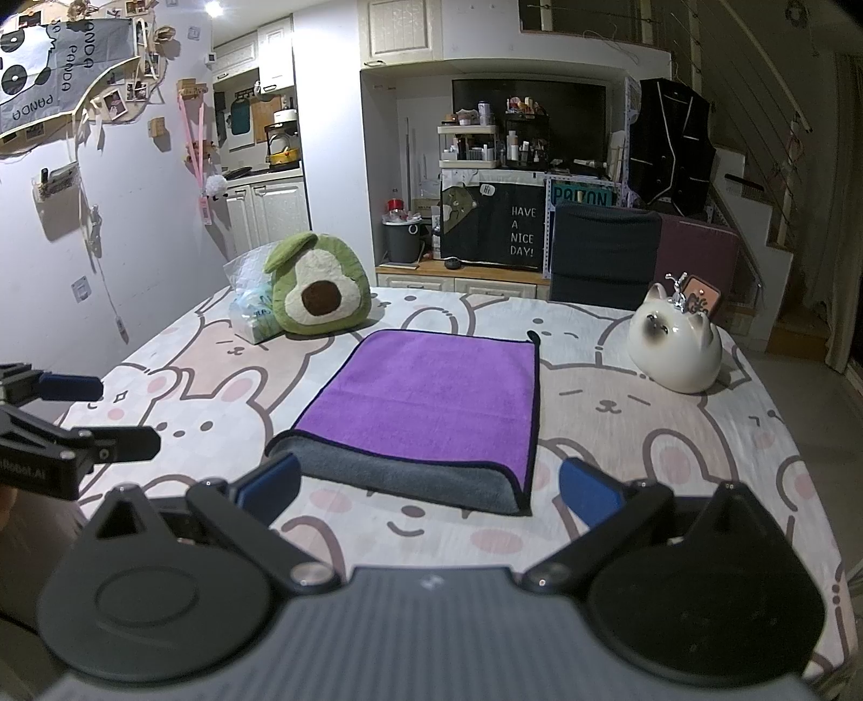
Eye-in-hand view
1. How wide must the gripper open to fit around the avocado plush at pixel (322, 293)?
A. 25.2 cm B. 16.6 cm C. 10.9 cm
B
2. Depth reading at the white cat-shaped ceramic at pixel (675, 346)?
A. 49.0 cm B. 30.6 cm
A
